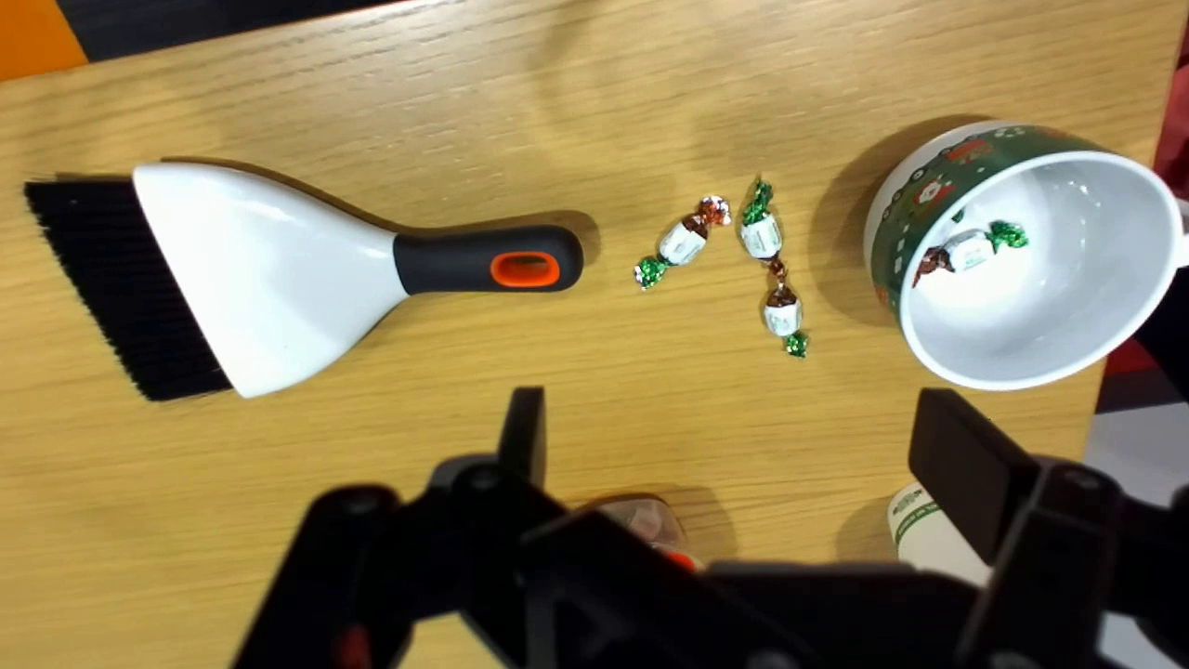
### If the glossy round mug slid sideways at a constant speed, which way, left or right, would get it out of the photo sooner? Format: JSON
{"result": "right"}

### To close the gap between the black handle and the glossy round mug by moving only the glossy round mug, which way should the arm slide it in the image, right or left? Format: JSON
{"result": "left"}

